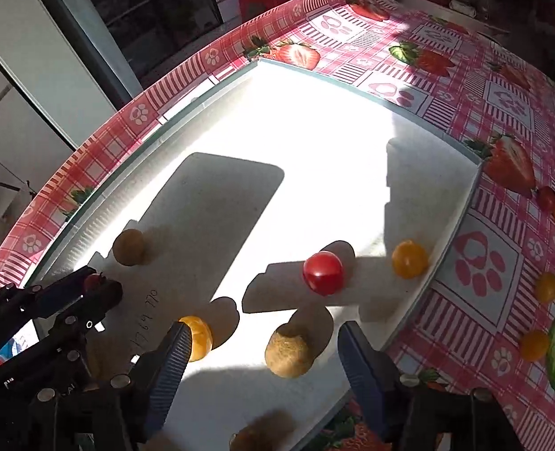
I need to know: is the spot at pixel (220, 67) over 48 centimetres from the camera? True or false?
False
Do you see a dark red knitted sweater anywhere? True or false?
False
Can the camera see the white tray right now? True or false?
True
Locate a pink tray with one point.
Not in view
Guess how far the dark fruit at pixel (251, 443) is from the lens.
10.1 centimetres
